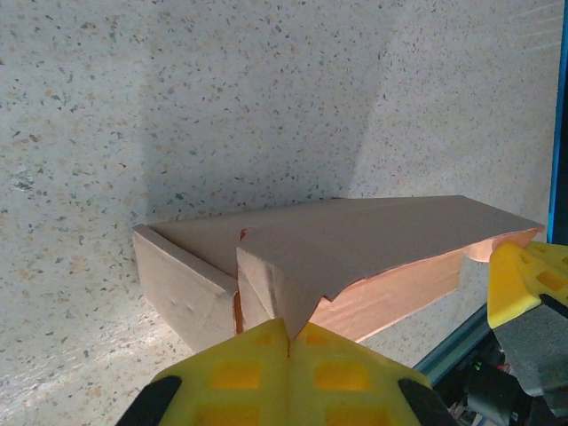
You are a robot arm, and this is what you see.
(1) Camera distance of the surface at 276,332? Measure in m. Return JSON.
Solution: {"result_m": 0.081}
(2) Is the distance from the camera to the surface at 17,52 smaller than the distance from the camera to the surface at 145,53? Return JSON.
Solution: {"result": true}
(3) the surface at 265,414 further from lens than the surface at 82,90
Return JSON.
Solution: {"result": false}
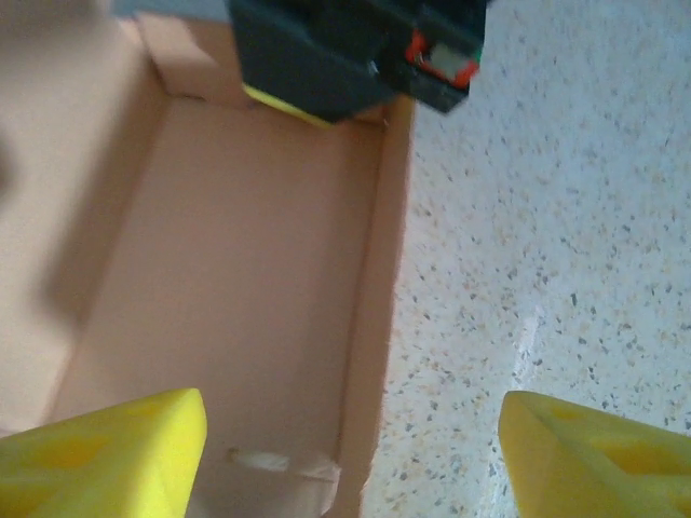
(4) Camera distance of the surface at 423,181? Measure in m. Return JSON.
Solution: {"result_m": 0.192}
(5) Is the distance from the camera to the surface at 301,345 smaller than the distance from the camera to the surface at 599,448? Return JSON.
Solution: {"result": false}
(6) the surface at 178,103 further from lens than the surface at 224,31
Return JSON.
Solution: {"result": true}
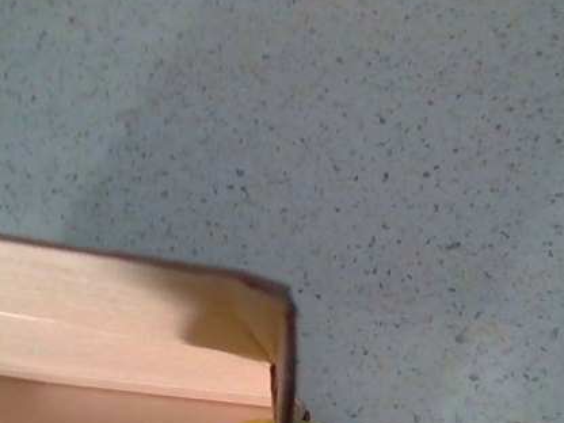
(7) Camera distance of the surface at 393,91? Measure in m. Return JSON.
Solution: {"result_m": 0.286}
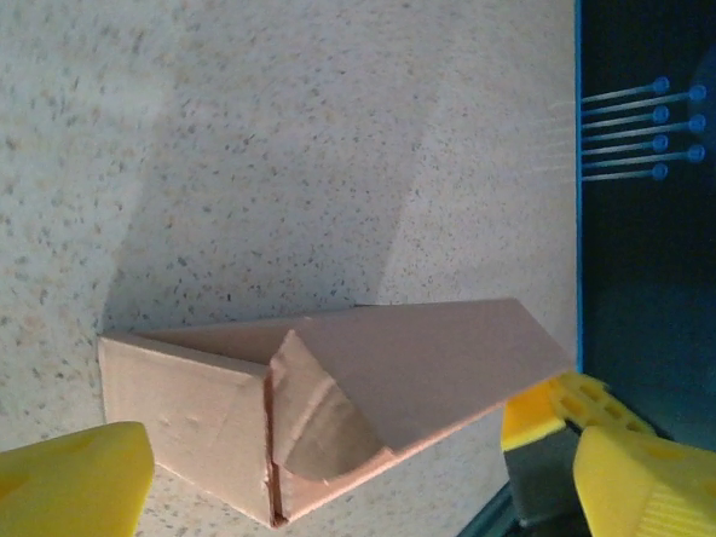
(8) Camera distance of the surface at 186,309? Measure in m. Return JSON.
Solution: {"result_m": 0.207}
